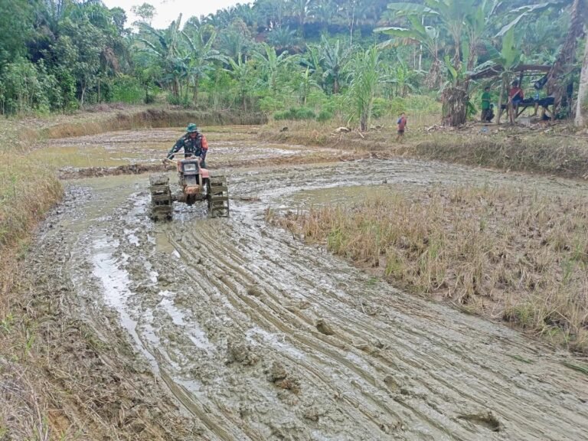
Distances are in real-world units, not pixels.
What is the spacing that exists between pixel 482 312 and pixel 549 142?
10075 mm

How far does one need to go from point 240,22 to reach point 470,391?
53.1 m

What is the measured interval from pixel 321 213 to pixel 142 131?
21.1 metres

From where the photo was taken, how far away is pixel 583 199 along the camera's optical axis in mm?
8305

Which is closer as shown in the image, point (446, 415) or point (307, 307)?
point (446, 415)

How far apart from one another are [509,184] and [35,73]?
68.3ft

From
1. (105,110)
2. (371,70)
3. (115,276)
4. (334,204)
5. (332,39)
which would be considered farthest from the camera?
(332,39)

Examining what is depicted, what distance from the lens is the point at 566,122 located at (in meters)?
14.4

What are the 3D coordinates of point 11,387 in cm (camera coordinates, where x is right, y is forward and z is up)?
(-170, 257, -101)

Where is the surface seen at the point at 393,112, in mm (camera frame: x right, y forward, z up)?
(5596, 23922, 6024)

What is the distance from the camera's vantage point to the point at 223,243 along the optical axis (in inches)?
248

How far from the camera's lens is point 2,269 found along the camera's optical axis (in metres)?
5.09

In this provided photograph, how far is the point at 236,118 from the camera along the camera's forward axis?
3080 centimetres

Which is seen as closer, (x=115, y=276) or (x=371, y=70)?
(x=115, y=276)

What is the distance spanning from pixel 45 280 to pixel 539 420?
5.06 m

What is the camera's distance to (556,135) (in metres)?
12.9

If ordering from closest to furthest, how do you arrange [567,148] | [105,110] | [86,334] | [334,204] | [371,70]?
1. [86,334]
2. [334,204]
3. [567,148]
4. [371,70]
5. [105,110]

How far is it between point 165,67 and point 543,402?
30250mm

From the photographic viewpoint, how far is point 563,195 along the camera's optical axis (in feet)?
29.5

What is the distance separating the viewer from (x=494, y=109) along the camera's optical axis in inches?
835

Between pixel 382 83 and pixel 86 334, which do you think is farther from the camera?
pixel 382 83

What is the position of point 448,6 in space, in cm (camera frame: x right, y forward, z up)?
(595, 1647, 825)

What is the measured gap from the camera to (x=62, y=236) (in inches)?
263
